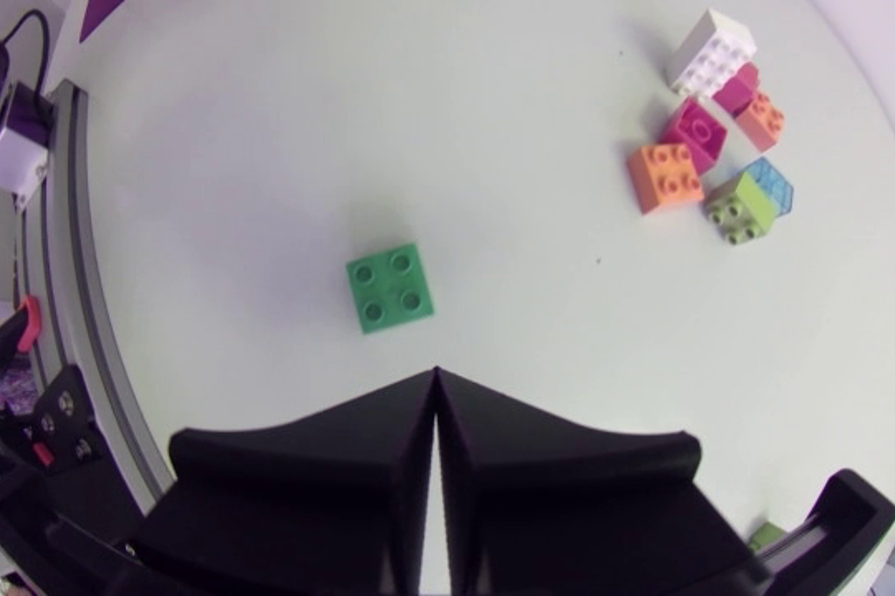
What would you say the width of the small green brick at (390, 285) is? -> The small green brick at (390, 285) measures 1.2 in across.
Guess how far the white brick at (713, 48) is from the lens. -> The white brick at (713, 48) lies at roughly 5.4 in from the camera.
